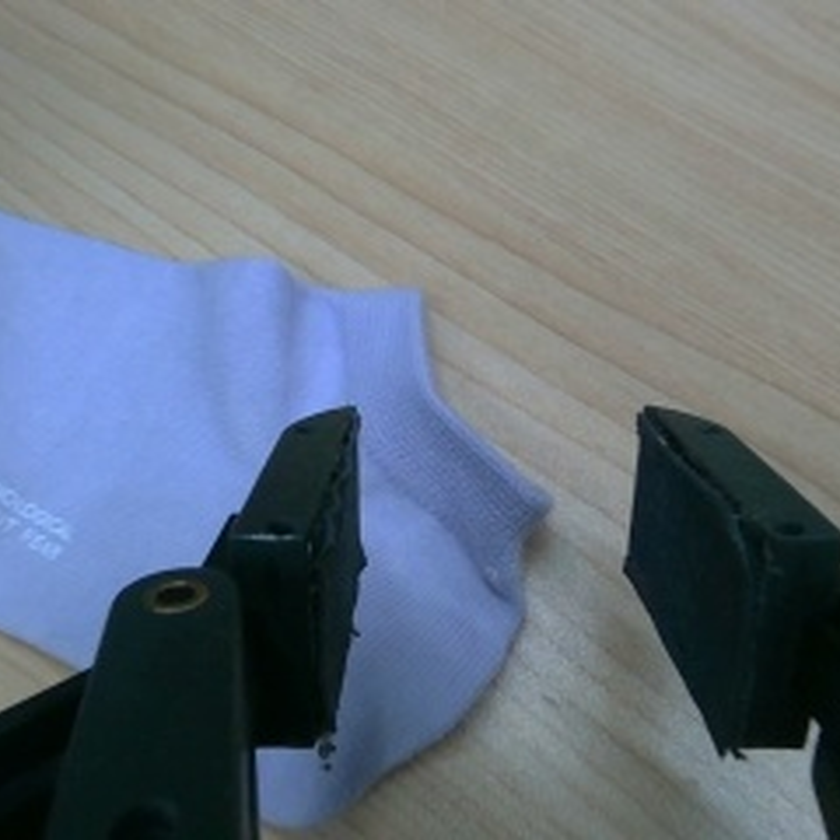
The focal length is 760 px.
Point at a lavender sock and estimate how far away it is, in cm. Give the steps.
Position in the image: (43, 435)
Endpoints: (12, 636), (245, 261)
Apparent size = √((245 - 12)² + (636 - 261)²) = 441 px
Actual size ≈ 8.0 cm
Depth = focal length × actual size / apparent size = 760 × 8.0 / 441 = 13.8 cm
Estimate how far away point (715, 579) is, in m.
0.078
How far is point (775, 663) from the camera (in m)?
0.072
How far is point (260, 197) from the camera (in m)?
0.177
